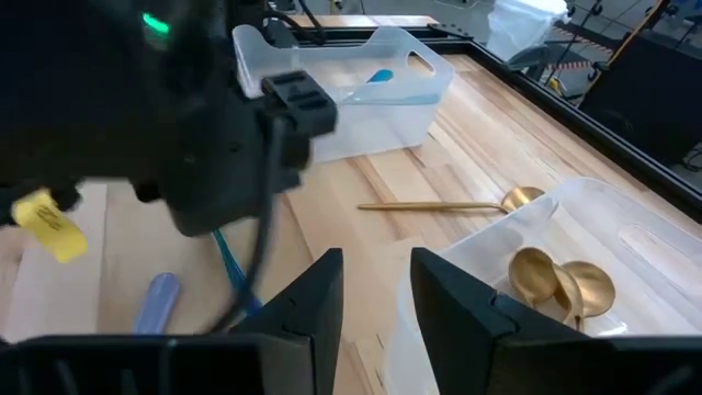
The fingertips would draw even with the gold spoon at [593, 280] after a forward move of 12.0 cm.
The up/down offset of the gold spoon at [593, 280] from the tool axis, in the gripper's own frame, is 8.7 cm down.
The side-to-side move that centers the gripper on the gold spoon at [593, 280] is 16.4 cm right.
